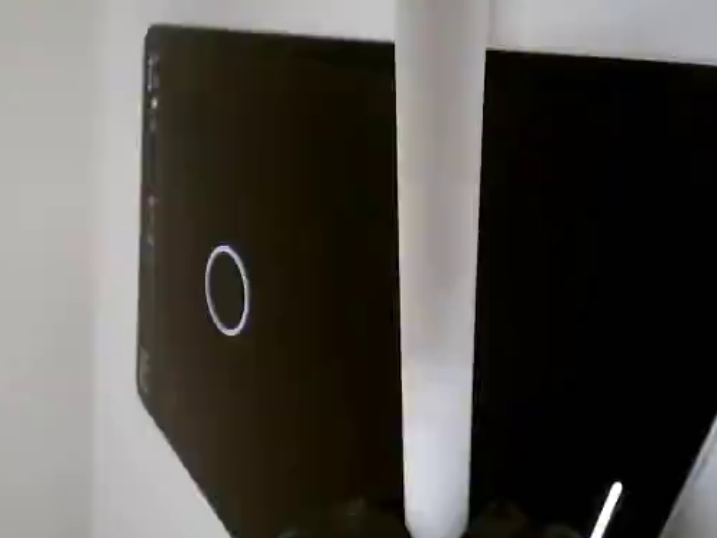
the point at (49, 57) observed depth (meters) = 0.338
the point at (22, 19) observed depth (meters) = 0.325
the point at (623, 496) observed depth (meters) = 0.086
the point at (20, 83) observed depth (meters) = 0.333
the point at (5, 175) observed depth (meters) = 0.340
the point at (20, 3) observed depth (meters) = 0.322
